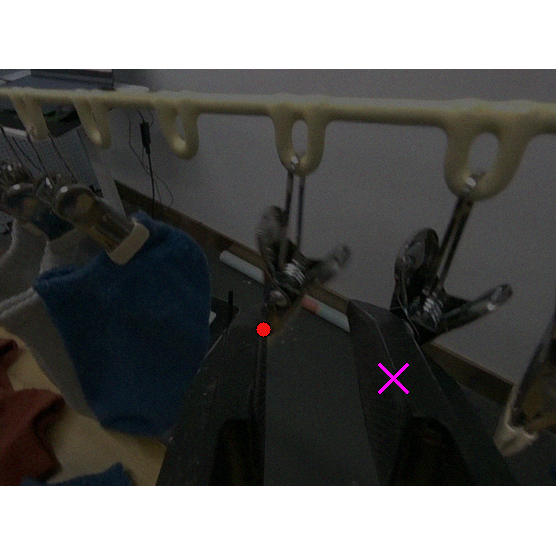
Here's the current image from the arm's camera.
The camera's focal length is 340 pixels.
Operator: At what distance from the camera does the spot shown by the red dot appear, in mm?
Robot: Its depth is about 82 mm.
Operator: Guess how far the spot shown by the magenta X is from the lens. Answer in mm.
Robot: Looks like 66 mm.
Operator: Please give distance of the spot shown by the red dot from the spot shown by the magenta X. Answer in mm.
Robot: Just about 32 mm.
